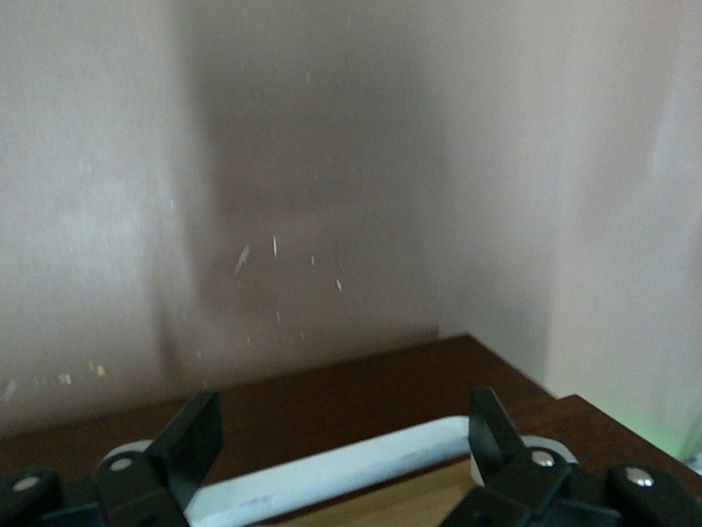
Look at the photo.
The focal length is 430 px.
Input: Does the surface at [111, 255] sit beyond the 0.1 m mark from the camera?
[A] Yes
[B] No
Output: A
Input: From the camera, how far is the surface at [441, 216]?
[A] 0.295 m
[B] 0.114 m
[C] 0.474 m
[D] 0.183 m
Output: A
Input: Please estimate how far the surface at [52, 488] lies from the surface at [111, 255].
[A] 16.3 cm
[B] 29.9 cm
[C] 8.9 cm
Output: A
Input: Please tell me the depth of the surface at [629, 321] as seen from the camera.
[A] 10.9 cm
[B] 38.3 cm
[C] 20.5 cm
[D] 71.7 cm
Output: B
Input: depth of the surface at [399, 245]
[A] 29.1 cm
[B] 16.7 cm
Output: A
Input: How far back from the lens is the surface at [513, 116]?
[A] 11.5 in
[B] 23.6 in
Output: A
